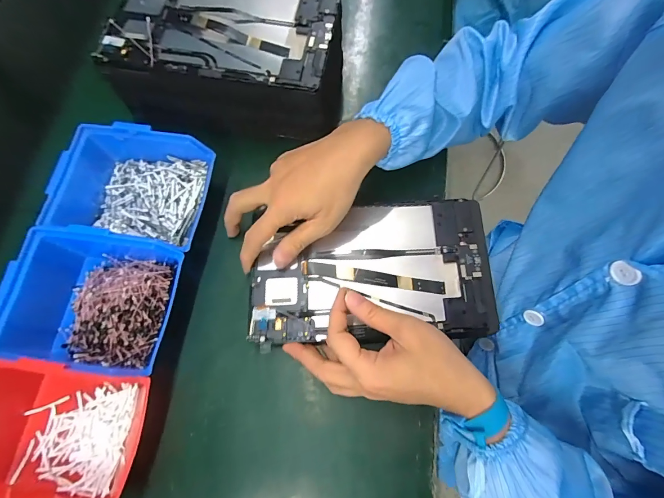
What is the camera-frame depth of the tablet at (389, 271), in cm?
35.3
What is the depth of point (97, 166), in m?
0.329
